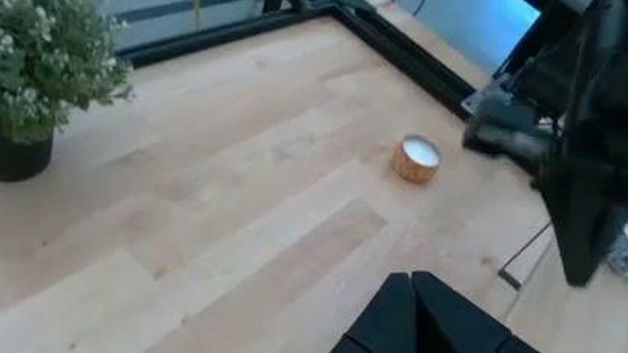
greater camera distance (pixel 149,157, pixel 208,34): Pixel 208,34
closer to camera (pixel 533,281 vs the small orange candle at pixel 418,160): Pixel 533,281
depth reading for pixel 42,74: 0.381 m
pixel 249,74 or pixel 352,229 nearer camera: Pixel 352,229
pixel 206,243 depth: 0.500 m
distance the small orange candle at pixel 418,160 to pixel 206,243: 0.289 m
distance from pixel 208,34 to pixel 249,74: 0.081 m
